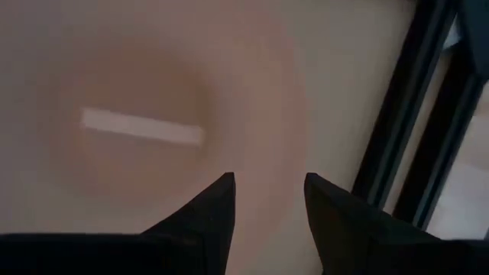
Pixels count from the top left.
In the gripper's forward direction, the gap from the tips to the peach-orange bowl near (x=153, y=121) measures 0.060 meters.
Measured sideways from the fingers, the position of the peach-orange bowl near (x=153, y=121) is 0.071 meters left.
